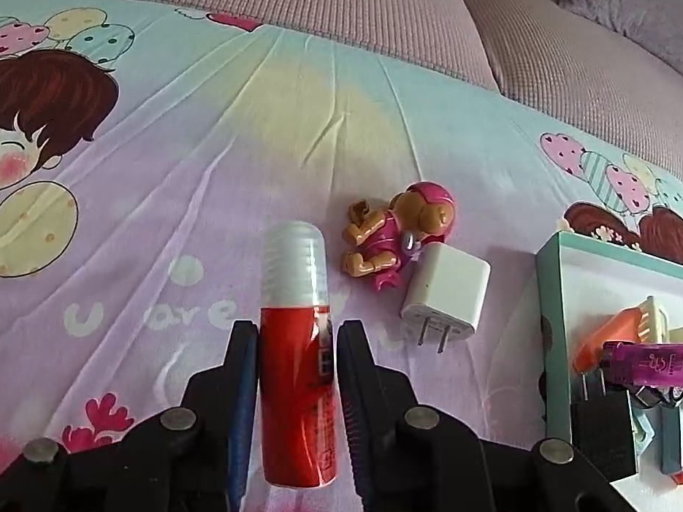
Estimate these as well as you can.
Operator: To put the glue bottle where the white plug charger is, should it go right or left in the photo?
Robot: right
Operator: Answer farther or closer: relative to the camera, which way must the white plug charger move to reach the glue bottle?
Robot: closer
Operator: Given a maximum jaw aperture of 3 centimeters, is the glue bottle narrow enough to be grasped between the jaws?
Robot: yep
